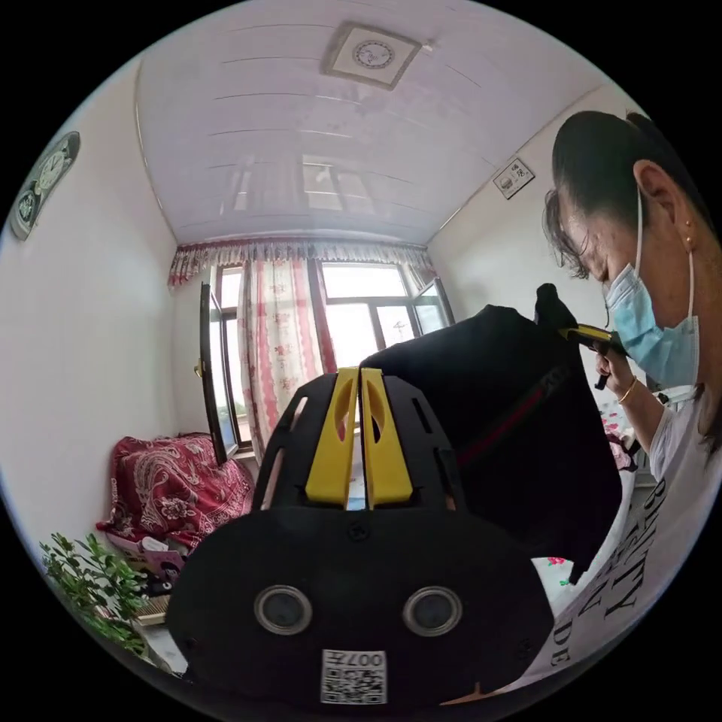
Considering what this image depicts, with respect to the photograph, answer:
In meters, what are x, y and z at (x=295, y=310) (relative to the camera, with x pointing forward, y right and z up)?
(2.107, -0.698, 0.593)

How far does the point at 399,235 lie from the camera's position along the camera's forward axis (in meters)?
2.629

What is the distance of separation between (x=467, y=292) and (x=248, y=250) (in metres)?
2.668

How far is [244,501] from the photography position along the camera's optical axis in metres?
1.235

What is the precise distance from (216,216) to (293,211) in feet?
2.693

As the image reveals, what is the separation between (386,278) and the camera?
2859 mm

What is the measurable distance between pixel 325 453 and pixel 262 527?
0.113ft

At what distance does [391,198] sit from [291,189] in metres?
1.117

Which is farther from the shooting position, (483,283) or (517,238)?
(483,283)

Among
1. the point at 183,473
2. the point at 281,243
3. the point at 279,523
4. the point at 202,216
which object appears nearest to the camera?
the point at 279,523

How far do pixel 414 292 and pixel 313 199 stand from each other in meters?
1.809

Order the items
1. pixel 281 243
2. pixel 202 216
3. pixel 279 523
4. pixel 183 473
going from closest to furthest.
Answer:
pixel 279 523 → pixel 183 473 → pixel 202 216 → pixel 281 243

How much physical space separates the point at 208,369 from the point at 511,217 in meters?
3.316

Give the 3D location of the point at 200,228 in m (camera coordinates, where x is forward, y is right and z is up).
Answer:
(1.540, -1.698, 1.455)

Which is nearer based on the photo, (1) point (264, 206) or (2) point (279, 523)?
(2) point (279, 523)

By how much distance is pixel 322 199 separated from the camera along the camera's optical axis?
1.798m

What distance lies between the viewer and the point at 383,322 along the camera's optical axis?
9.065 ft

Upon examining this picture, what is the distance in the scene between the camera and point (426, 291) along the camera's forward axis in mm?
2710

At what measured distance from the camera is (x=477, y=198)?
1.943m

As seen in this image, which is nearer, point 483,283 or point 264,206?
point 264,206

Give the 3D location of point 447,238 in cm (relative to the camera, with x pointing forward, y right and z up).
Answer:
(253.3, 120.0, 180.5)

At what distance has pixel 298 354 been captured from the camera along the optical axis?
2.057 m

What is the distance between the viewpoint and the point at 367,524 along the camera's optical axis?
47mm
